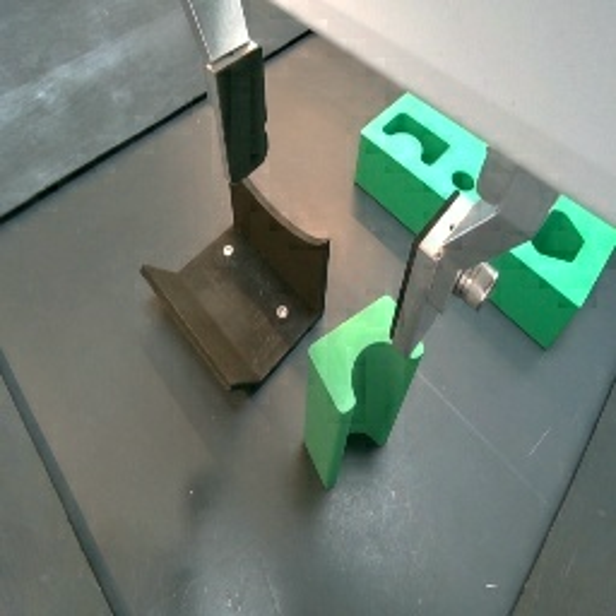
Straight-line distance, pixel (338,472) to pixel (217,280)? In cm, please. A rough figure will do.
17 cm
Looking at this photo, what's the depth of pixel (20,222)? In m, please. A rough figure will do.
0.39 m
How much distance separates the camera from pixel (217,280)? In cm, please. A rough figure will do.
35 cm
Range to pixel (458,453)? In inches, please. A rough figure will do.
11 in
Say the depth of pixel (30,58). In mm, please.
392 mm
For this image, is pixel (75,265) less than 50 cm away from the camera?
yes
